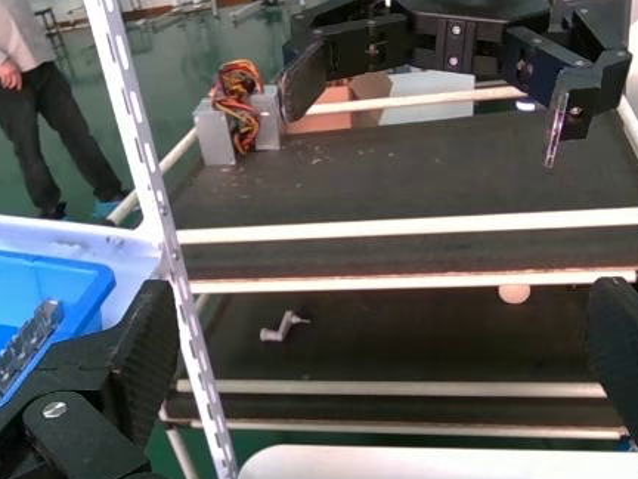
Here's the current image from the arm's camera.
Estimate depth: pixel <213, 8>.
About 625 cm
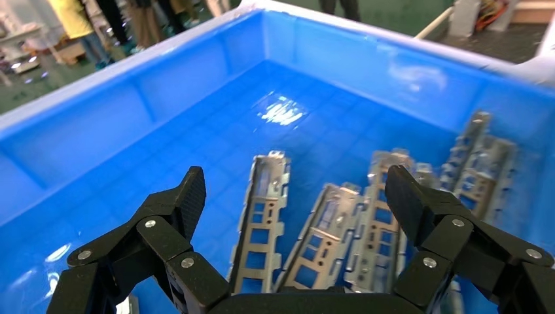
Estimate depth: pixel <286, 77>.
About 41 cm
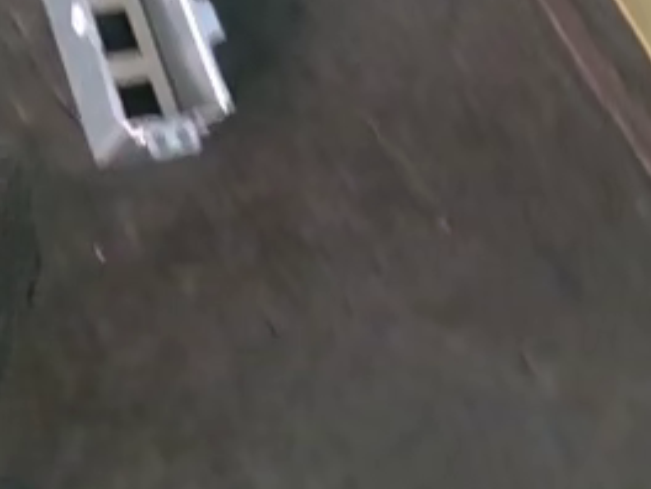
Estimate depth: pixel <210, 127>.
About 28 cm
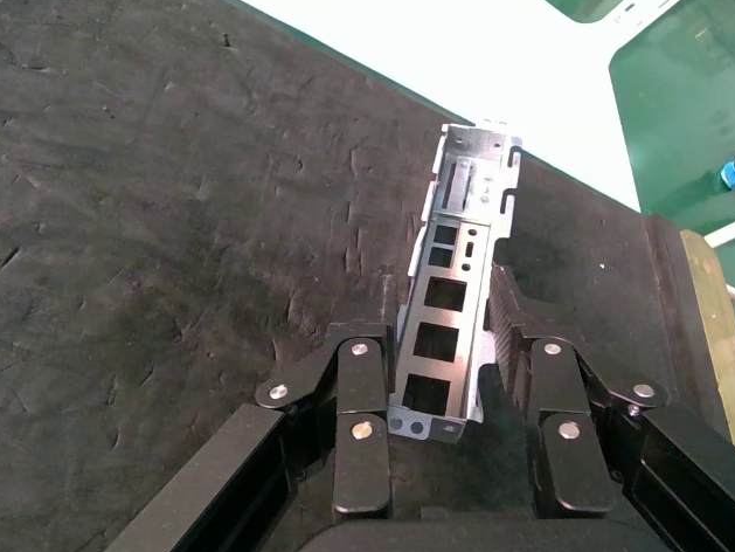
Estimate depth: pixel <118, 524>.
About 12 cm
